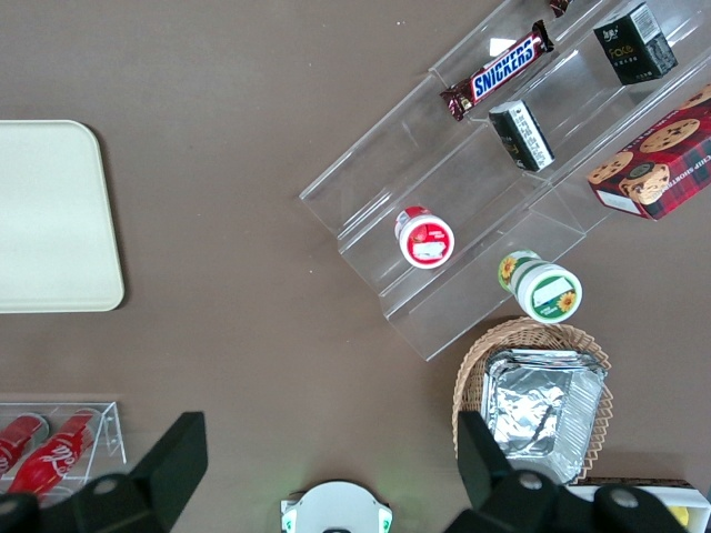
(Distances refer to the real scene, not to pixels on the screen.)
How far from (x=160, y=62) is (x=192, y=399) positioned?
473mm

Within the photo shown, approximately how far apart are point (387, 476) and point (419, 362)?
213 millimetres

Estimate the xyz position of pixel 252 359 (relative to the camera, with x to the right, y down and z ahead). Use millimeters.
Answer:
(-162, 142, 651)

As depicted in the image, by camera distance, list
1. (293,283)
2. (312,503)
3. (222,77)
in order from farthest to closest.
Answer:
1. (312,503)
2. (293,283)
3. (222,77)

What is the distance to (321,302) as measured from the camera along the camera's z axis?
0.629 m

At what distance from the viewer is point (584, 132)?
1.829 feet

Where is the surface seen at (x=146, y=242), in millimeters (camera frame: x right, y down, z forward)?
(-290, -28, 594)

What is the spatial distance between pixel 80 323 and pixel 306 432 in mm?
364

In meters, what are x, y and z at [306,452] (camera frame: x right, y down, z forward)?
(-0.089, 0.301, 0.702)

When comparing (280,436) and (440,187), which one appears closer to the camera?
(440,187)

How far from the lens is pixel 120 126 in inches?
21.57

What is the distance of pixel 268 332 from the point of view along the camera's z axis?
63.9 centimetres

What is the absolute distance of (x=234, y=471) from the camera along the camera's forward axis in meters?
0.707

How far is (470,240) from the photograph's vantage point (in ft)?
1.945

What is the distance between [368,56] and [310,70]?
0.236ft

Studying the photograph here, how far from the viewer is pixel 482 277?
55.2cm

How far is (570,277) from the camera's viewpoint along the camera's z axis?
374 millimetres

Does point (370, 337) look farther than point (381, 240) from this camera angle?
Yes

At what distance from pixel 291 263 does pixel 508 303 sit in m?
0.319

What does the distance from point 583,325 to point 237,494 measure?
0.605m

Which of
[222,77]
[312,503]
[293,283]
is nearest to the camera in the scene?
[222,77]

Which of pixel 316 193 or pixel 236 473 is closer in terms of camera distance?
pixel 316 193

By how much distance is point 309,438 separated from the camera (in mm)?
694
